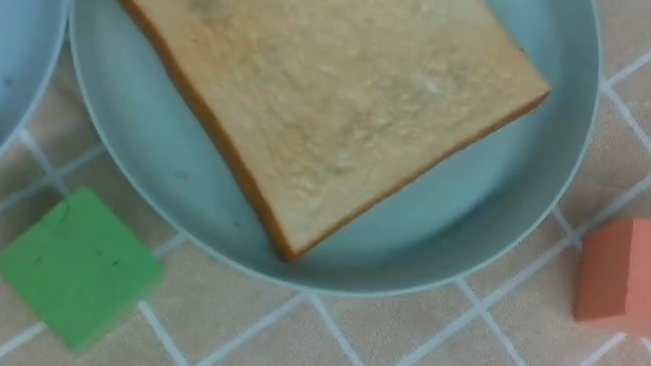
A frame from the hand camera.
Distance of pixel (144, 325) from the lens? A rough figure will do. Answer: roughly 12 inches
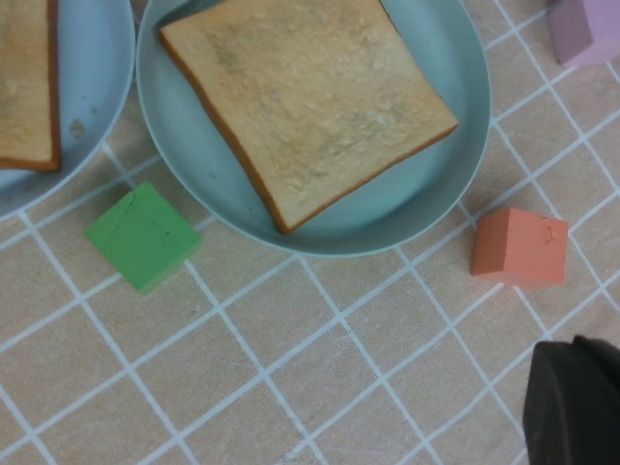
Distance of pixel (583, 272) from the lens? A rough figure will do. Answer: roughly 13 inches
